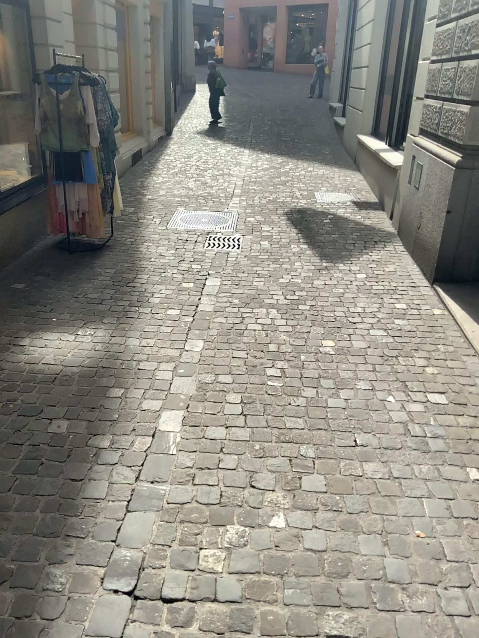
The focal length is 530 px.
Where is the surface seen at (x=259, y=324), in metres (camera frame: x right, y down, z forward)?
(0.15, 0.08, 3.69)

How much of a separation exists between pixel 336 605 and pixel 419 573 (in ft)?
1.08

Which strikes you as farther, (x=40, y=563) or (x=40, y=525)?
(x=40, y=525)

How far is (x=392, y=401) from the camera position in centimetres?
283

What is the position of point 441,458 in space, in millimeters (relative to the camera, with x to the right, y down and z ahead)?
(911, 658, 2377)

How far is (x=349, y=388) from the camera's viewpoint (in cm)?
293

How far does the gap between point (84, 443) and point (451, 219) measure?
10.7 ft

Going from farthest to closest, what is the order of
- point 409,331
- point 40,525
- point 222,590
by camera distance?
1. point 409,331
2. point 40,525
3. point 222,590

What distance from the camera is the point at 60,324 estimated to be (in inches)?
140

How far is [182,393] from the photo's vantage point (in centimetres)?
284

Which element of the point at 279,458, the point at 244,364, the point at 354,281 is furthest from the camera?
the point at 354,281

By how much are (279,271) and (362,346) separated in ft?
4.89

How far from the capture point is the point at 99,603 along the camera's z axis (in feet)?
5.43

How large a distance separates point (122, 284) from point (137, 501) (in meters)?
2.46

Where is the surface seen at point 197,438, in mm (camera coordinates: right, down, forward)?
(-194, 593, 2479)

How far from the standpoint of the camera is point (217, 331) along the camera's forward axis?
3551mm

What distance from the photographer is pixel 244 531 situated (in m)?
1.95

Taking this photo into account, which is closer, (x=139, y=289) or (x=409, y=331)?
(x=409, y=331)

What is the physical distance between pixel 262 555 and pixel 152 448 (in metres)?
0.77

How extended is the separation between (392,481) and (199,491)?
0.81m

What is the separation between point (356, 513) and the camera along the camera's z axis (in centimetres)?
204

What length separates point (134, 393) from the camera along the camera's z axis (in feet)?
9.28
